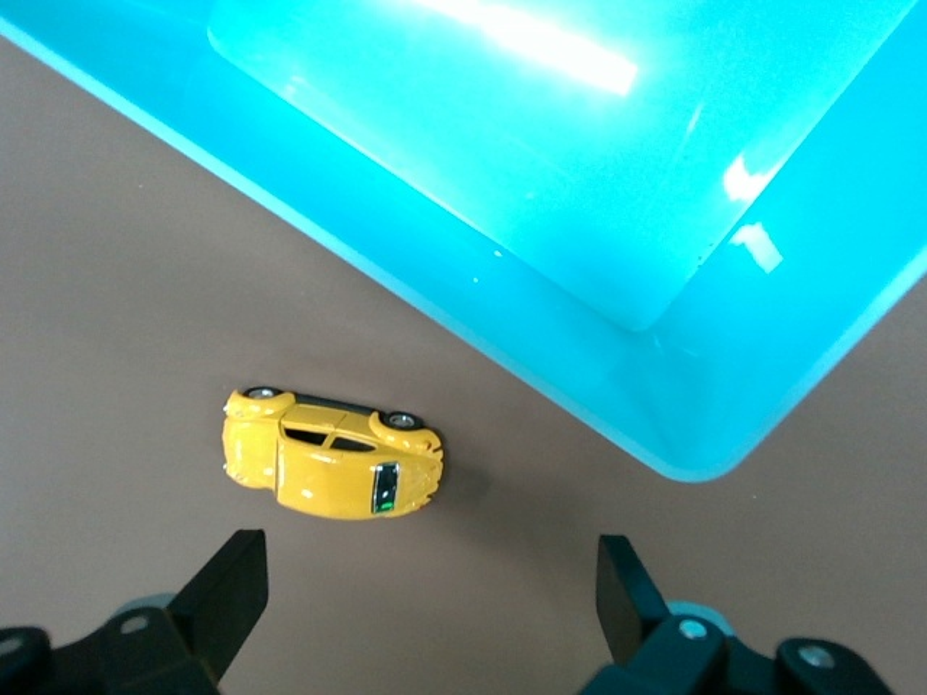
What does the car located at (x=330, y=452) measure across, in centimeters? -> Approximately 5.1 centimeters.
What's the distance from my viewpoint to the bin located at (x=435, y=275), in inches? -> Approximately 6.5 inches.
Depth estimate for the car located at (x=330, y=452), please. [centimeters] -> Approximately 24.3 centimeters.
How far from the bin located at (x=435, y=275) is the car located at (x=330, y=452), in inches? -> Approximately 4.5 inches.
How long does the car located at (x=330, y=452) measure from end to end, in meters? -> Approximately 0.106 meters.
